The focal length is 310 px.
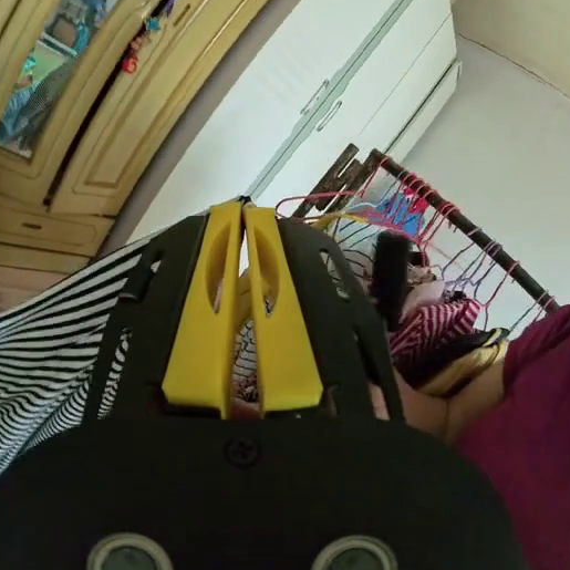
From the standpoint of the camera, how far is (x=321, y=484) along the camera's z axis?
0.172ft

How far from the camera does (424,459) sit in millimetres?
56

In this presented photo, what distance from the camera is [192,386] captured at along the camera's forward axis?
0.068 metres

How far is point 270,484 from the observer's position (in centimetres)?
5.2

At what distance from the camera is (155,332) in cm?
7.4

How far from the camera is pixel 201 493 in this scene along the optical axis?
1.93 inches

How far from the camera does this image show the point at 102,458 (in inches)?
1.93

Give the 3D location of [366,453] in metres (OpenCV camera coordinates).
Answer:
(0.016, 0.033, 0.057)

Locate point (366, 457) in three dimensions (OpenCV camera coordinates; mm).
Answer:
(16, 33, 56)

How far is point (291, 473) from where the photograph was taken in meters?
0.053

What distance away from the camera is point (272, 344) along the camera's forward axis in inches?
3.07
